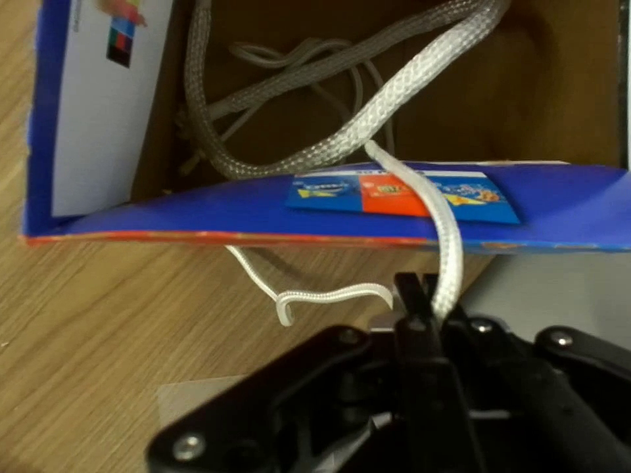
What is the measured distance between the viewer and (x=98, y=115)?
164 mm

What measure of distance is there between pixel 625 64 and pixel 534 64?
0.420ft

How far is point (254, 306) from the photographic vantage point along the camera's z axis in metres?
0.380

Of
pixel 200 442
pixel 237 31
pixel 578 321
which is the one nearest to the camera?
pixel 200 442

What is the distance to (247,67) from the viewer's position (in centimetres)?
35.0

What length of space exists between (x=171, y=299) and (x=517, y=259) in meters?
0.285

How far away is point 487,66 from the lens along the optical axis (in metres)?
0.368

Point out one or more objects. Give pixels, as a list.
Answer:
- thicker braided white rope (398,92)

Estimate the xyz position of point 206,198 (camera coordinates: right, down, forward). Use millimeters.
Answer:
(-40, -14, 179)

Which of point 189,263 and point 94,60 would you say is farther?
point 189,263

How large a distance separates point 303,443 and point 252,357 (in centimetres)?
28.5

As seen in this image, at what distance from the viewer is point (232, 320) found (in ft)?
1.243

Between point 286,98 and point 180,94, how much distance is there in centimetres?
7.5

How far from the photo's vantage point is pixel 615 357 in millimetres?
110

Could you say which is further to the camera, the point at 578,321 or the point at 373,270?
the point at 373,270

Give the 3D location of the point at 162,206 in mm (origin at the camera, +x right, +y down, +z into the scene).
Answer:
(-52, -10, 168)

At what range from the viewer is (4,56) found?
0.338 meters

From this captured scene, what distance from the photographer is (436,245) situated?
0.152 metres
